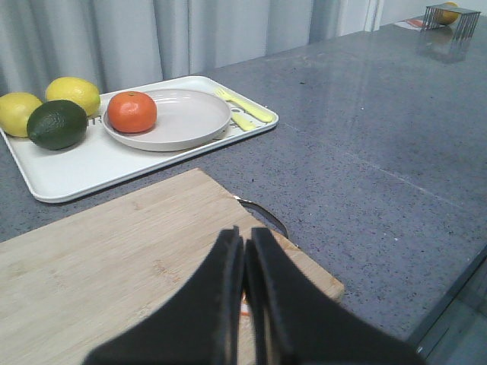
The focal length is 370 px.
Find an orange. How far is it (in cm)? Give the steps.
Position in the image: (132, 109)
Opposite edges: (107, 111), (156, 111)
Size in pixels = 156 - 107 = 49 px
Physical size ~ 6.9 cm
Depth = focal length * physical size / size in pixels = 370 * 6.9 / 49 = 52.1 cm
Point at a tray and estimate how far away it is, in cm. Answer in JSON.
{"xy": [58, 176], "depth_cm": 47.9}
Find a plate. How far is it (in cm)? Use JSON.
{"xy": [192, 117], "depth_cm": 63.4}
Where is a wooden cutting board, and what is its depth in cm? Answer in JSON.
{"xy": [81, 277], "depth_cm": 33.1}
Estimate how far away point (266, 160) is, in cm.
52.9
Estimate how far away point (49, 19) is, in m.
0.626
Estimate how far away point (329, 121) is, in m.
0.642
